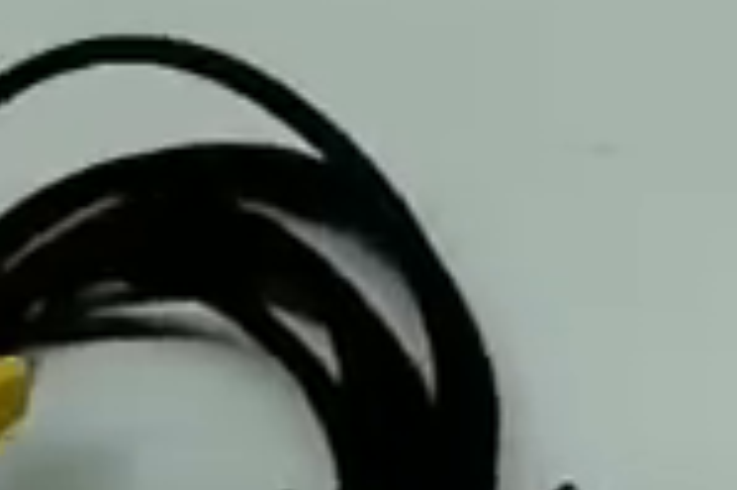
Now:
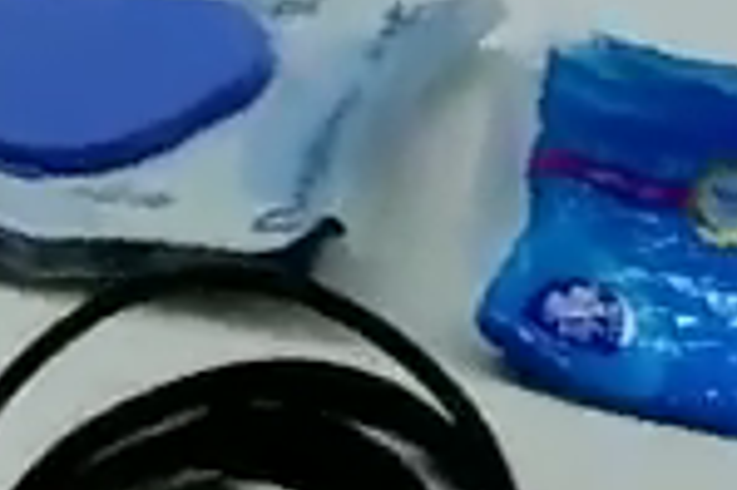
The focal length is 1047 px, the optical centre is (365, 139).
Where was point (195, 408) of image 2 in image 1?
moved
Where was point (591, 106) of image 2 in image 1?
out of view
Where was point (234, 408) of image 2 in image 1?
moved
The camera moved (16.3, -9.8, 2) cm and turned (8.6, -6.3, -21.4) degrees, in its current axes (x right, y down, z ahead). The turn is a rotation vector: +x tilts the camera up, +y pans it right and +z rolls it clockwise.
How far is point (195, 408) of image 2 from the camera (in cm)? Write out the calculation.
Same point in image 1: it moved, so can't triangulate
Depth by eye ≈ 20.4 cm
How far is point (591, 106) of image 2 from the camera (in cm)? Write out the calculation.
Same point in image 1: out of view, so can't triangulate
Depth by eye ≈ 21.0 cm
